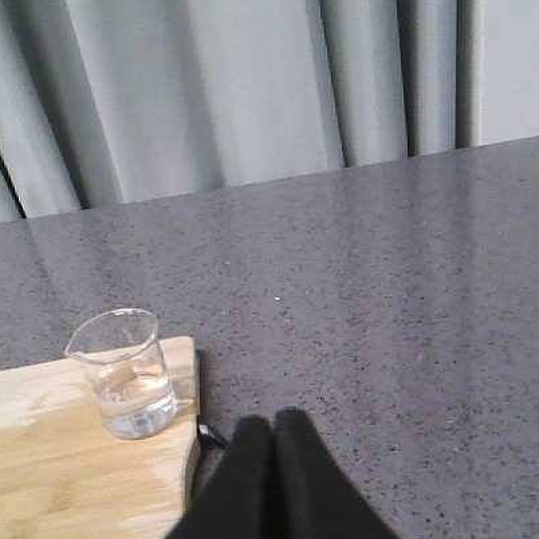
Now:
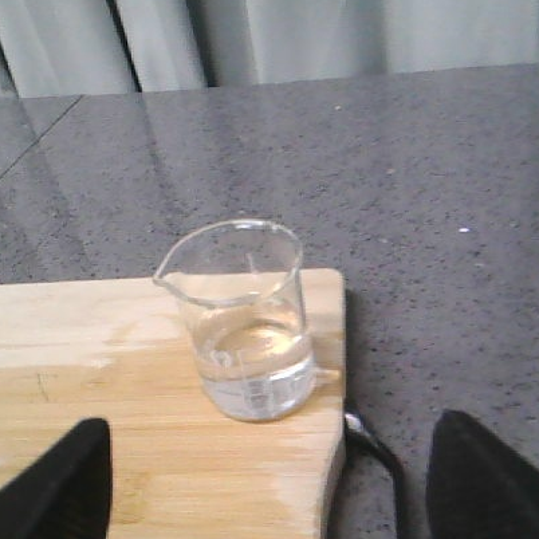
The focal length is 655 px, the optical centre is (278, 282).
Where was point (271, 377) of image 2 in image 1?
[147, 409]
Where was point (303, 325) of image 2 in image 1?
[165, 372]
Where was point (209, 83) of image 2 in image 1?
[83, 206]
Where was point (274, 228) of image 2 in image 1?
[138, 311]
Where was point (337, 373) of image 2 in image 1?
[191, 400]
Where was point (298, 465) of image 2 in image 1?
[169, 457]
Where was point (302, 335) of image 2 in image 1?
[165, 379]
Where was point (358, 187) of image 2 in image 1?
[204, 276]
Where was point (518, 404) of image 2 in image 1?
[305, 402]
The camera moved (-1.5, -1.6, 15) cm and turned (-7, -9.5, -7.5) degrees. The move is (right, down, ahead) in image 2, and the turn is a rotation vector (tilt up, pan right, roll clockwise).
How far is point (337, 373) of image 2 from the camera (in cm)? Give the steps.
Match in image 1: (191, 400)
Lens distortion: small
With the camera's turn undone = (191, 400) rotated by (7, 9.5, 7.5) degrees = (291, 313)
Parallax in y = 313 - 373 = -60 px
Pixels from centre = 313 - 282 = 31 px
Depth = (focal length * move down - pixels from centre * move ahead) / parallax = (655 * (-1.6) - 31 * 15) / (-60) = (-1048 - 465) / (-60) = -1513 / (-60) = 25.2 cm
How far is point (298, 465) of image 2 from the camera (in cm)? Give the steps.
Match in image 1: (169, 457)
Lens distortion: small
With the camera's turn undone = (169, 457) rotated by (7, 9.5, 7.5) degrees = (264, 364)
Parallax in y = 364 - 465 = -101 px
Pixels from centre = 364 - 282 = 82 px
Depth = (focal length * move down - pixels from centre * move ahead) / parallax = (655 * (-1.6) - 82 * 15) / (-101) = (-1048 - 1230) / (-101) = -2278 / (-101) = 22.6 cm
